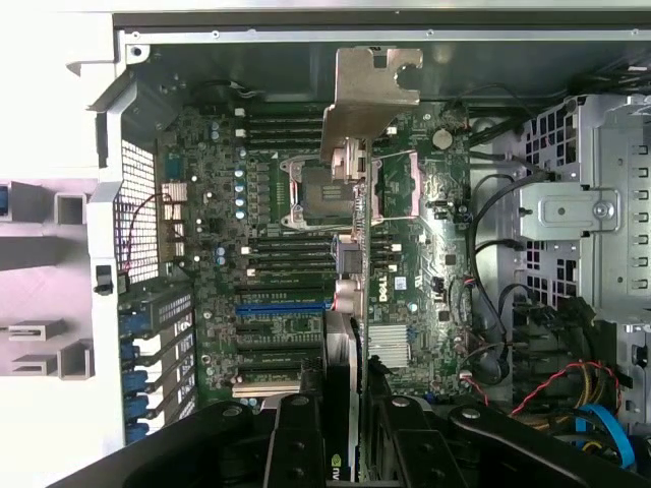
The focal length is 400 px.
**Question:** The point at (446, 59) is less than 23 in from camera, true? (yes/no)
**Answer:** Yes.

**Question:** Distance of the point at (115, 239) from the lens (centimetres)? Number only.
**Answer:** 25.6

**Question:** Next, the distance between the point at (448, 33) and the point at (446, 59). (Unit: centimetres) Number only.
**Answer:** 4.1

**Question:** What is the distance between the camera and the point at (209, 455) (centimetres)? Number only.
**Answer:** 8.9

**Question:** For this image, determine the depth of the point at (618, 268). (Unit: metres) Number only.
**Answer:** 0.338

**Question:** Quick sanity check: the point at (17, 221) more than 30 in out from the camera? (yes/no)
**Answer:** No.

